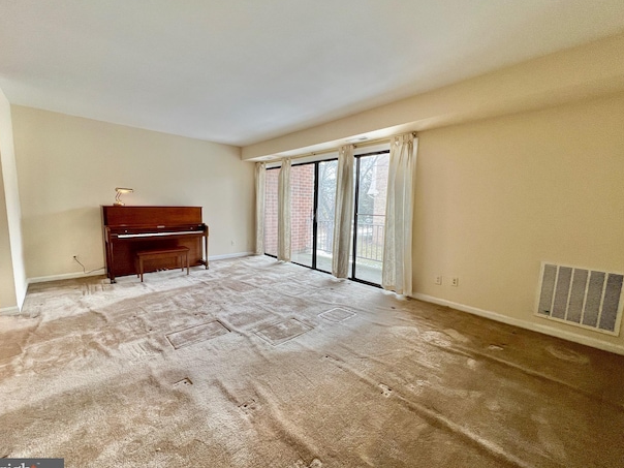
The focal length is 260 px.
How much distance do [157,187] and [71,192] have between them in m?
1.14

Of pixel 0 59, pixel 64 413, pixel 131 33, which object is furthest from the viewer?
pixel 0 59

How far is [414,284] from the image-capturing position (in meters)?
3.39

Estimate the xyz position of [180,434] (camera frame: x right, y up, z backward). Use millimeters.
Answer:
(-678, -1034, -1322)

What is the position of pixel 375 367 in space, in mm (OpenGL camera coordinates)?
(477, -999, -1914)

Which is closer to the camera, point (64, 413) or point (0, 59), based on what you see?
point (64, 413)

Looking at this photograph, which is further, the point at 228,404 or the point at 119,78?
the point at 119,78

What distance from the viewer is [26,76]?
8.48ft

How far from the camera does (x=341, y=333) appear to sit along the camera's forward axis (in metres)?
2.43

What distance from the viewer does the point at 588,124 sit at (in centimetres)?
219

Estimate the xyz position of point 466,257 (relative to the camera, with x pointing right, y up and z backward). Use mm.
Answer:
(1784, -275, -2953)

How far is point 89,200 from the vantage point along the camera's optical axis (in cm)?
402

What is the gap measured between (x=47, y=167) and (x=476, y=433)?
5.54 m

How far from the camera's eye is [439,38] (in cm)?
184

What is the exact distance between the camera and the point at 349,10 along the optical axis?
5.25 ft

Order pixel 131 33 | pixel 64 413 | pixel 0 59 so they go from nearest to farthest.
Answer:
pixel 64 413 < pixel 131 33 < pixel 0 59

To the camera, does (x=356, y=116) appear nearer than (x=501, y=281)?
No

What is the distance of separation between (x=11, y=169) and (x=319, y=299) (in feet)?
13.1

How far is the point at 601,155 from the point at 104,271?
20.6 ft

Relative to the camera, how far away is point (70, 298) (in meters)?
3.16

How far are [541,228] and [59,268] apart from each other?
6.16 m

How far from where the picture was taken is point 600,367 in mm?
1928

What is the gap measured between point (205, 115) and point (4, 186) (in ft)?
7.27
